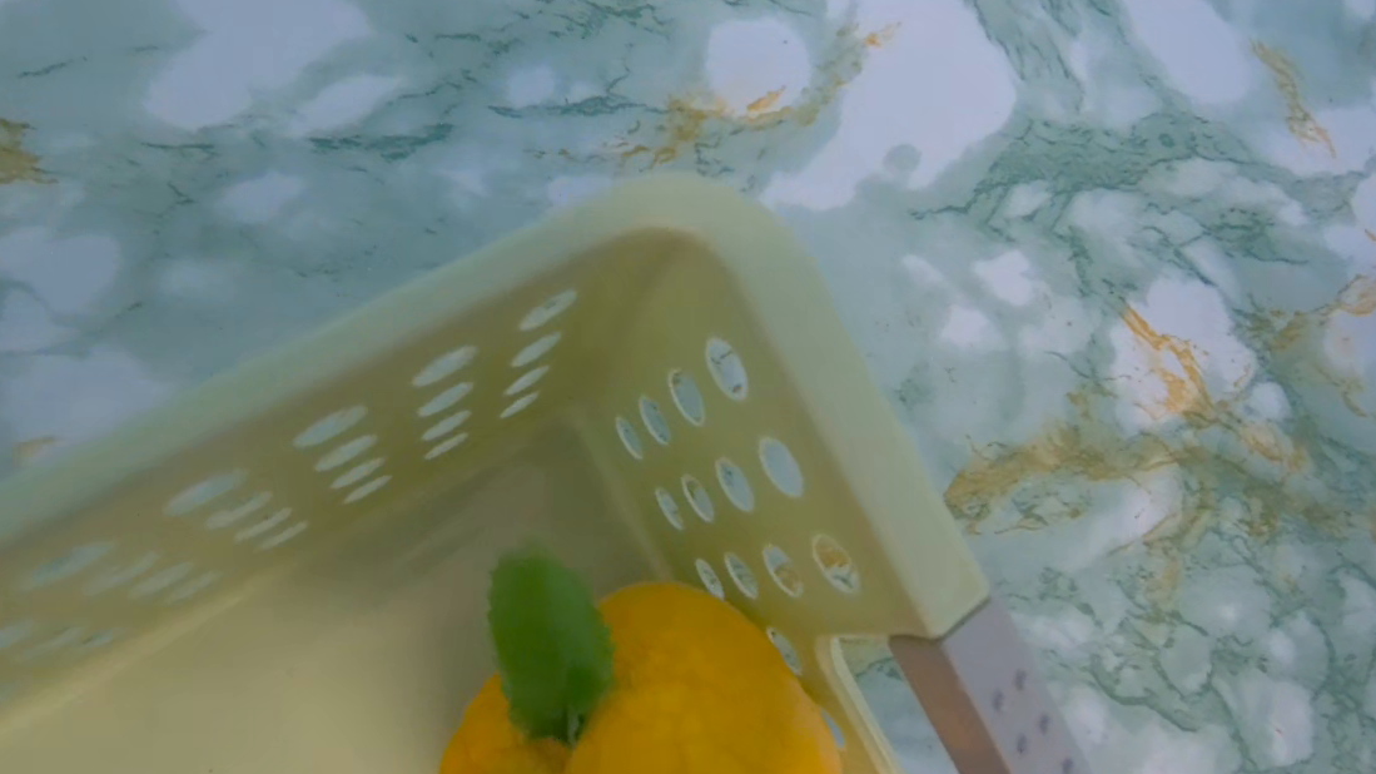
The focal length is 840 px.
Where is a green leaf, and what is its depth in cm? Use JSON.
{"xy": [554, 649], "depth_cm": 12.2}
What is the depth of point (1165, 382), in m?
0.237
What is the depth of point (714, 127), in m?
0.202
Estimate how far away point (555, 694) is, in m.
0.123
